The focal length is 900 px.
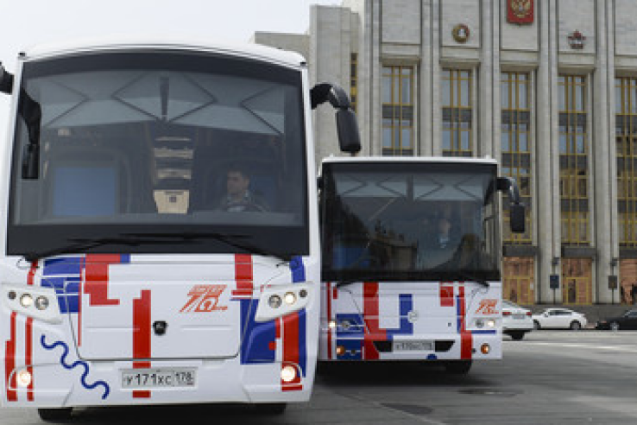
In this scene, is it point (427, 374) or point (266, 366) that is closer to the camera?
point (266, 366)

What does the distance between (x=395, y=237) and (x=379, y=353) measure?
148 cm

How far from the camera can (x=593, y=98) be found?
55.6 metres

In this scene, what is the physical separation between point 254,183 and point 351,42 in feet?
160

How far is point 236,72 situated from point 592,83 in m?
52.2

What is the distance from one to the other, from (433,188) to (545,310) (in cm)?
3282

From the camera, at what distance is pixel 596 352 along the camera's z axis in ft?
66.9

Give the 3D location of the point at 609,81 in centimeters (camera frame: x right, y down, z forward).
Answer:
(1767, -793, 5481)

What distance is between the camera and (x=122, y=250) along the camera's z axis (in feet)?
21.6

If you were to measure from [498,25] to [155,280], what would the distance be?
166 feet

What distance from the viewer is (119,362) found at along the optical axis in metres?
6.43

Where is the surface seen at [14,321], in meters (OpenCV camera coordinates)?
(-2.15, 0.77, 6.40)

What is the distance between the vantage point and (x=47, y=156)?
6.83 m

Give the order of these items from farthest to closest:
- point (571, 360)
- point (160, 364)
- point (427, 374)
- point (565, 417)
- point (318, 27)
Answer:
point (318, 27) > point (571, 360) > point (427, 374) > point (565, 417) > point (160, 364)

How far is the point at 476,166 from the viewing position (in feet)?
38.3

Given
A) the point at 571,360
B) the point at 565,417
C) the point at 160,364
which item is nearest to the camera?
the point at 160,364

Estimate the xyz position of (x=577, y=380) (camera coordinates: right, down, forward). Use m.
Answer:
(3.66, 2.37, 12.78)

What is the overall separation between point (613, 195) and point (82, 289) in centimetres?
5191

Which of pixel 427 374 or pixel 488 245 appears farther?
pixel 427 374

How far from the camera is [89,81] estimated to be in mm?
6930

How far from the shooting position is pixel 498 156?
5378 cm

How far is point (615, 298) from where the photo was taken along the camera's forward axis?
5422 centimetres

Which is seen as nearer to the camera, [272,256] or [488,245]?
[272,256]
